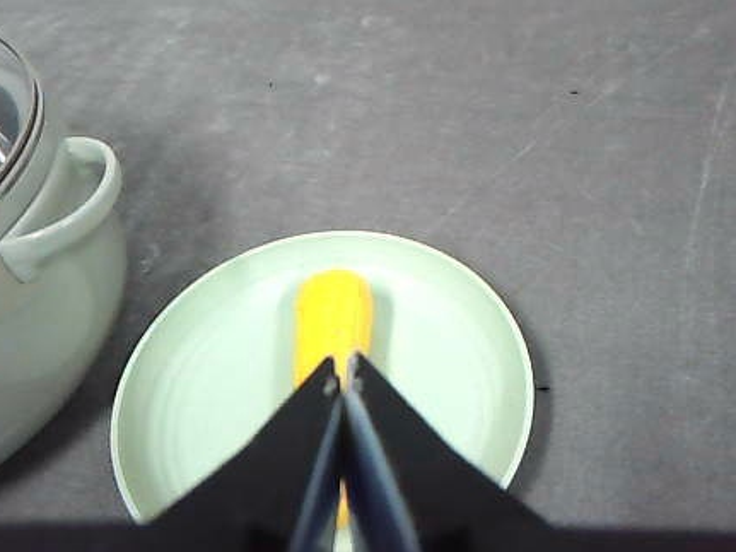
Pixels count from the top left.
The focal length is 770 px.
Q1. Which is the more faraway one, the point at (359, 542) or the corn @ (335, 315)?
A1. The corn @ (335, 315).

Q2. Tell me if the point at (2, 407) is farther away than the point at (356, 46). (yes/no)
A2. No.

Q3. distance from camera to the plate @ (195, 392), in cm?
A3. 39.6 centimeters.

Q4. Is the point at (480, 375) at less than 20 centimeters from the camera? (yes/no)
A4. No.

